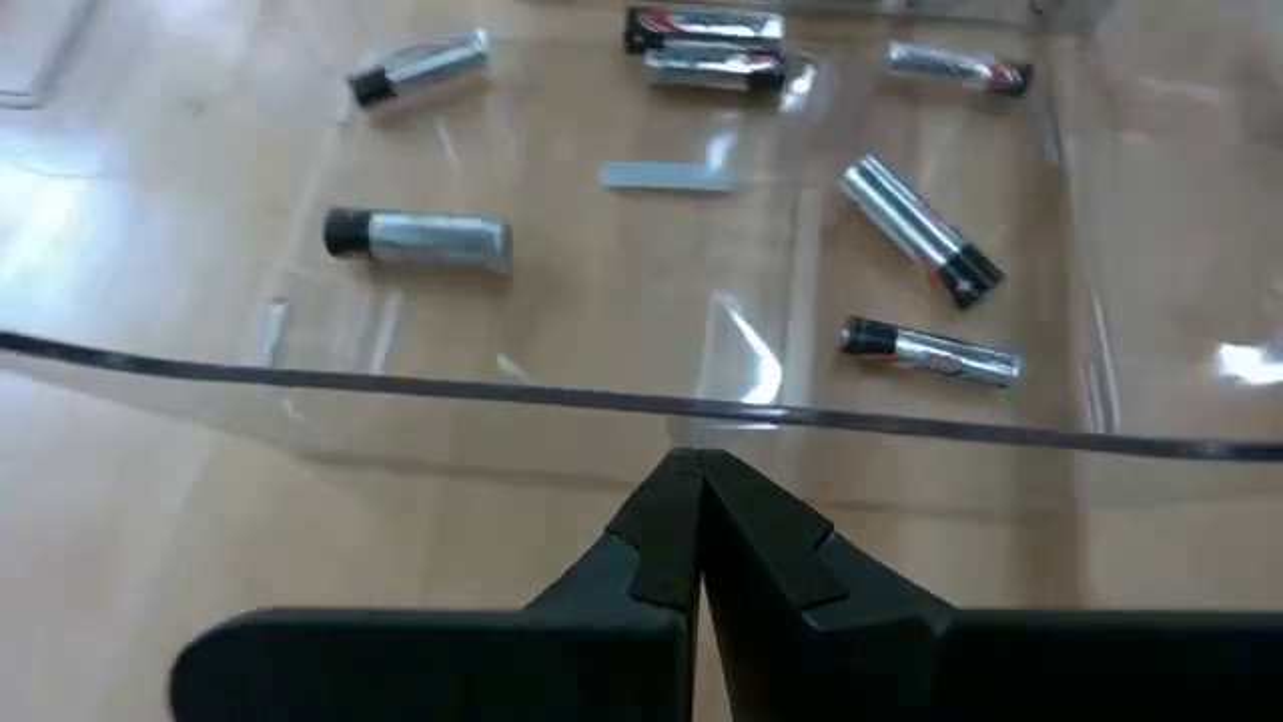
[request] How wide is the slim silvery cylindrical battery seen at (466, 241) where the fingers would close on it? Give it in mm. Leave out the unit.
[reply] 15
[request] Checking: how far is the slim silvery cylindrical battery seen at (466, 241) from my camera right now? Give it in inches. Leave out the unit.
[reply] 7.5
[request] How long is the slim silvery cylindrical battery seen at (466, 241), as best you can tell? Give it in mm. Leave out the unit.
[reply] 56
